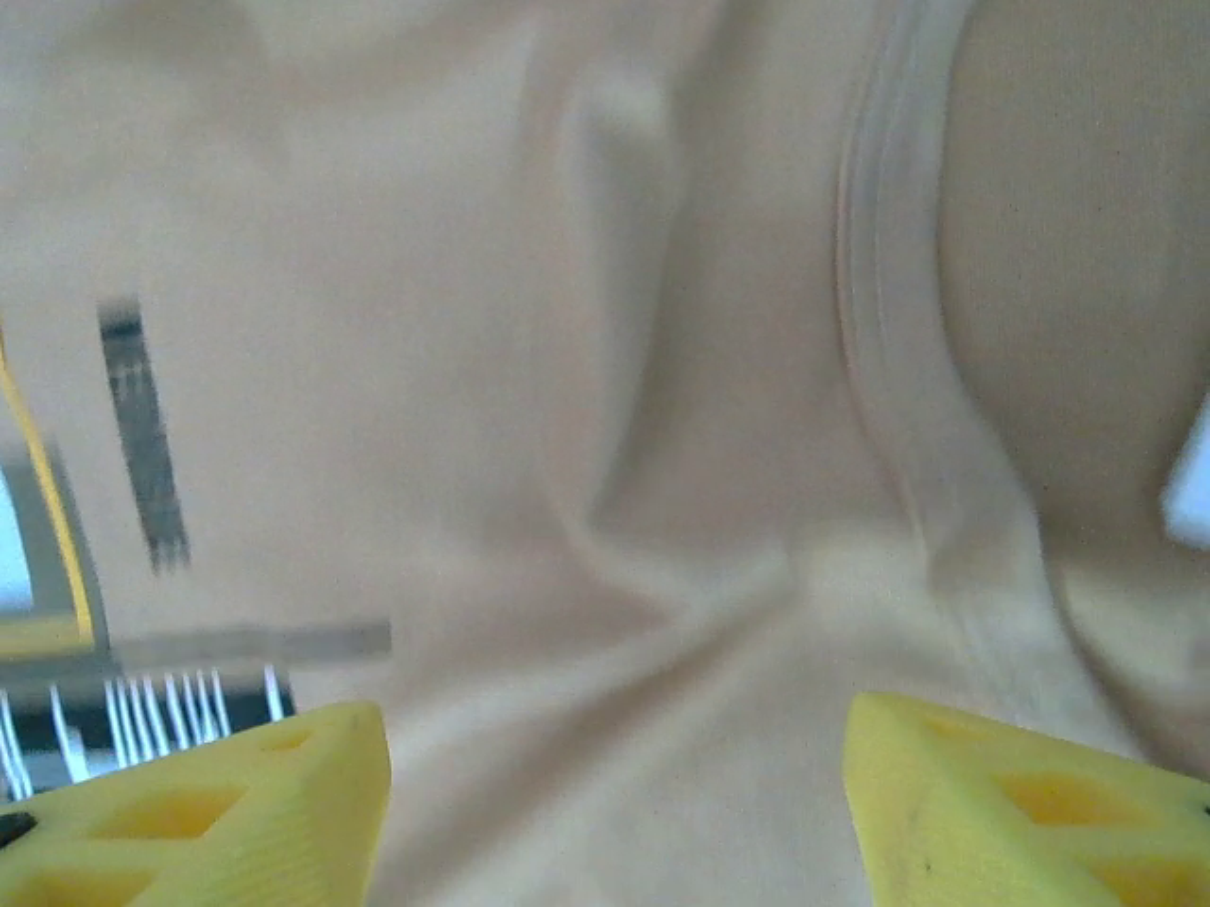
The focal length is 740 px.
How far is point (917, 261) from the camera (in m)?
0.097
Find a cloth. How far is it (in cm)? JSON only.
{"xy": [674, 354], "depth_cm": 10.6}
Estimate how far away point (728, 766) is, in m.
0.114
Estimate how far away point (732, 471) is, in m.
0.107
